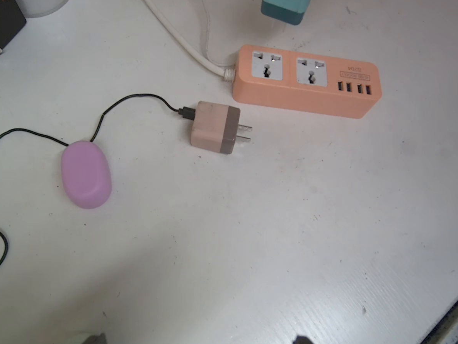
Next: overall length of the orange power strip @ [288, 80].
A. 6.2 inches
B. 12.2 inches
A
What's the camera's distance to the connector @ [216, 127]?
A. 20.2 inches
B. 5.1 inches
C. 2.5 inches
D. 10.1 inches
D
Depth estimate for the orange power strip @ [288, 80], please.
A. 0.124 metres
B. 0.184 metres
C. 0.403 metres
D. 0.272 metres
D
